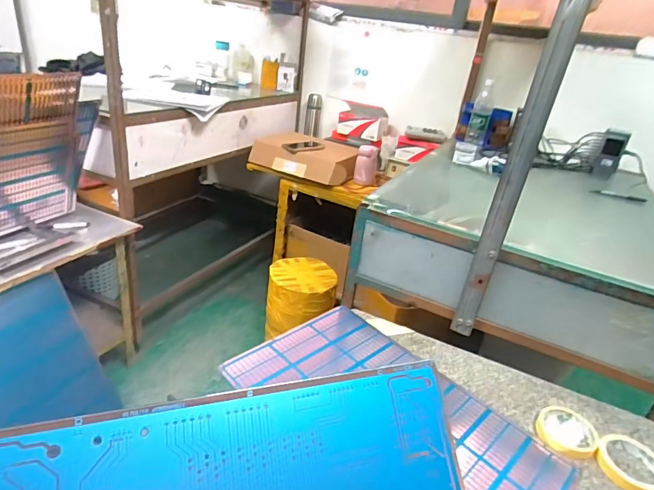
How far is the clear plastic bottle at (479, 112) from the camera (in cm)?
145.6
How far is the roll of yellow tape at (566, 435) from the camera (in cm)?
72.0
